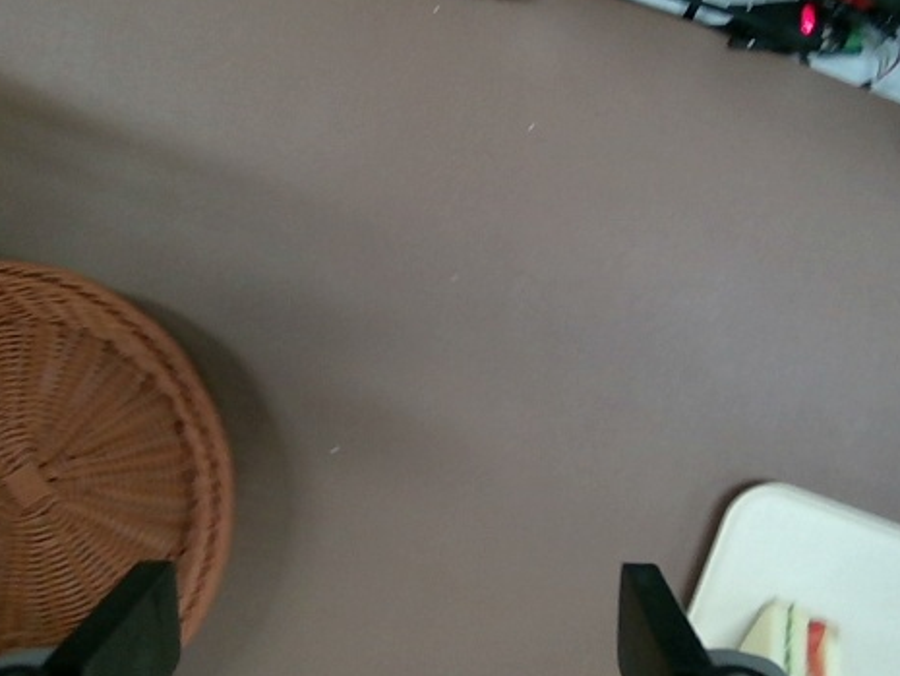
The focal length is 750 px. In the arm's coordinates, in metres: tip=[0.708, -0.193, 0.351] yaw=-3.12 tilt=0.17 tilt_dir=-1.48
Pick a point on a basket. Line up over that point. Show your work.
Basket: pixel (10, 479)
Going straight down, the gripper lands at: (446, 411)
Gap right in the image: about -0.289 m
Gap up in the image: about -0.041 m
Image right, in the arm's axes = (cos(yaw), sin(yaw)) = (cos(-3.12), sin(-3.12)) = (-1.000, -0.022)
Image up, in the arm's axes = (-sin(yaw), cos(yaw)) = (0.022, -1.000)
Move = gap right * image right + gap up * image up = -0.289 * (-1.000, -0.022) + (-0.041) * (0.022, -1.000) = (0.288, 0.047) m
New position = tip + move = (0.708, -0.193) + (0.288, 0.047) = (0.996, -0.146) m
Length of the move = sqrt(0.288^2 + 0.047^2) = 0.292 m
Lined up to begin with (within 0.02 m)? 0.292 >= 0.02, so no
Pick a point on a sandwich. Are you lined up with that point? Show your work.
Sandwich: pixel (804, 653)
Going straight down, the gripper lands at: (446, 411)
Gap right in the image: about 0.235 m
Gap up in the image: about -0.160 m
Image right, in the arm's axes = (cos(yaw), sin(yaw)) = (cos(-3.12), sin(-3.12)) = (-1.000, -0.022)
Image up, in the arm's axes = (-sin(yaw), cos(yaw)) = (0.022, -1.000)
Move = gap right * image right + gap up * image up = 0.235 * (-1.000, -0.022) + (-0.160) * (0.022, -1.000) = (-0.239, 0.155) m
New position = tip + move = (0.708, -0.193) + (-0.239, 0.155) = (0.469, -0.038) m
Length of the move = sqrt((-0.239)^2 + 0.155^2) = 0.285 m
Lined up (within 0.02 m)? 0.285 >= 0.02, so no
